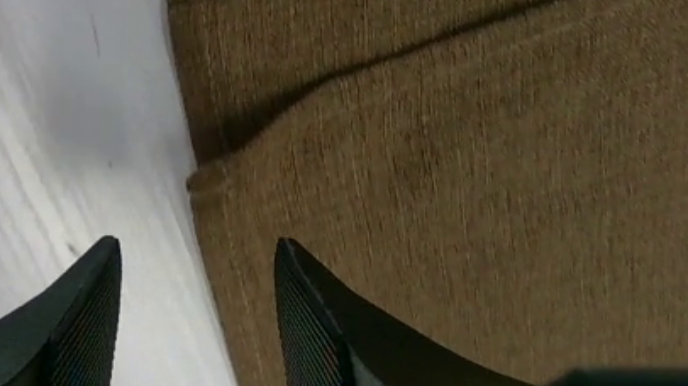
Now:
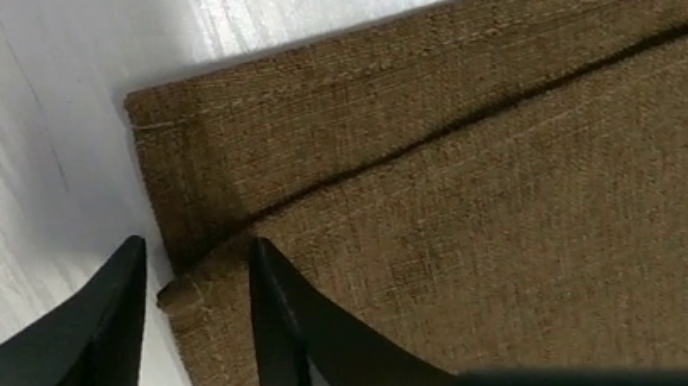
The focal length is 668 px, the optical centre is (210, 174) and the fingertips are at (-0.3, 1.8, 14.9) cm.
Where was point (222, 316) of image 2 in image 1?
[237, 196]
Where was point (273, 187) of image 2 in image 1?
[292, 70]
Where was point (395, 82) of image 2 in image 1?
out of view
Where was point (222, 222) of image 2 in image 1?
[241, 100]
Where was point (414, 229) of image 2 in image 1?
[418, 125]
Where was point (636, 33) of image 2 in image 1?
out of view
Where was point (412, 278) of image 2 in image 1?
[412, 174]
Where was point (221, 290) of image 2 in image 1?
[241, 173]
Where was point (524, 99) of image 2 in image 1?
[532, 7]
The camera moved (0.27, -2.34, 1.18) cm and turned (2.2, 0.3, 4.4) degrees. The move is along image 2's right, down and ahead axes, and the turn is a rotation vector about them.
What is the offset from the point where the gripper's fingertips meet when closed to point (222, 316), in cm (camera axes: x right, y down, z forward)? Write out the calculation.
Match in image 1: (237, 196)
Lens distortion: small
With the camera's turn undone = (237, 196) rotated by (-2.2, -0.3, -4.4) degrees = (236, 220)
Shift in y = 220 - 316 = -96 px
Pixels from centre = 220 - 174 = 46 px
Depth = (focal length * move down - pixels from centre * move ahead) / shift = (668 * (-2.34) - 46 * 1.18) / (-96) = (-1563.12 - 54.28) / (-96) = -1617.4 / (-96) = 16.8 cm
Right of the camera = (x - centre x) * depth / focal length = (222 - 210) * 16.8 / 668 = 0.3 cm
Down from the camera = (y - centre y) * depth / focal length = (316 - 174) * 16.8 / 668 = 3.6 cm
From the fingertips = (right, down, depth) - fingertips = (0.3, 3.6, 16.8) - (-0.3, 1.8, 14.9) = (0.6, 1.8, 1.9) cm
Is that point where the fingertips would close? no
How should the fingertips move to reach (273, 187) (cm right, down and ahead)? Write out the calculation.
Match in image 1: (292, 70)
Lens distortion: small
With the camera's turn undone = (292, 70) rotated by (-2.2, -0.3, -4.4) degrees = (281, 90)
Shift in y = 90 - 187 = -97 px
Pixels from centre = 90 - 174 = -84 px
Depth = (focal length * move down - pixels from centre * move ahead) / shift = (668 * (-2.34) - (-84) * 1.18) / (-97) = (-1563.12 - (-99.12)) / (-97) = -1464 / (-97) = 15.1 cm
Right of the camera = (x - centre x) * depth / focal length = (273 - 210) * 15.1 / 668 = 1.4 cm
Down from the camera = (y - centre y) * depth / focal length = (187 - 174) * 15.1 / 668 = 0.3 cm
From the fingertips = (right, down, depth) - fingertips = (1.4, 0.3, 15.1) - (-0.3, 1.8, 14.9) = (1.7, -1.5, 0.2) cm
Is that point where the fingertips would close? maybe
